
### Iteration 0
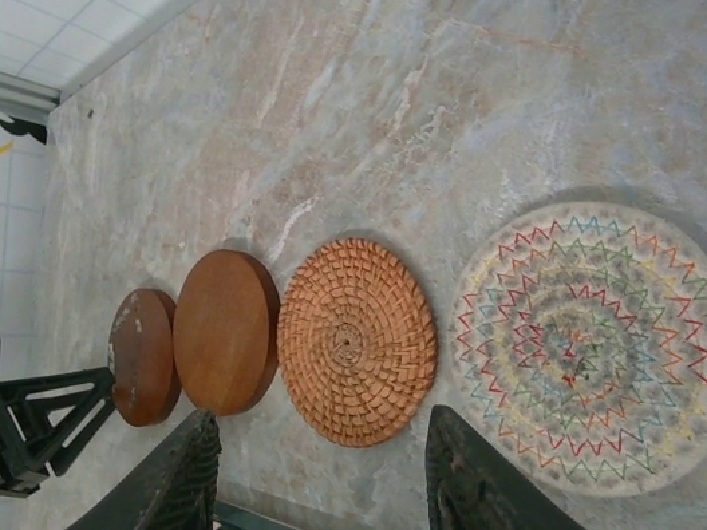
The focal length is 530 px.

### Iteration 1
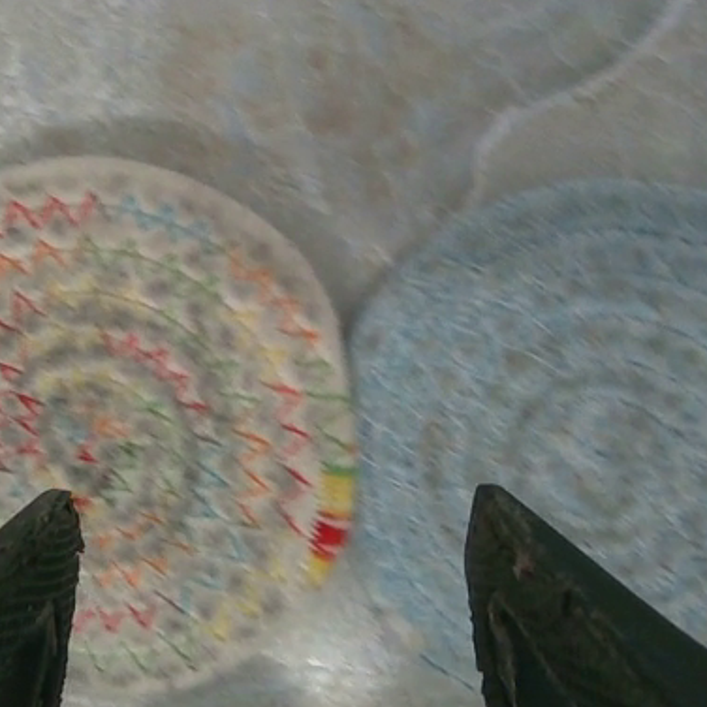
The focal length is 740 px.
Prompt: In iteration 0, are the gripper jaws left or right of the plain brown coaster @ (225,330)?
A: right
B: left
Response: A

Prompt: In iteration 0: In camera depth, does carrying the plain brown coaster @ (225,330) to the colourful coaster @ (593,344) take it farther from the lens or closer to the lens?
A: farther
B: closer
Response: B

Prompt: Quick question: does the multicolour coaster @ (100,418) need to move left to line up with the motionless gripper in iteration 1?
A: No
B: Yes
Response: A

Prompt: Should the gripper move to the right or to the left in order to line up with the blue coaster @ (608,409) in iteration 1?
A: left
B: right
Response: B

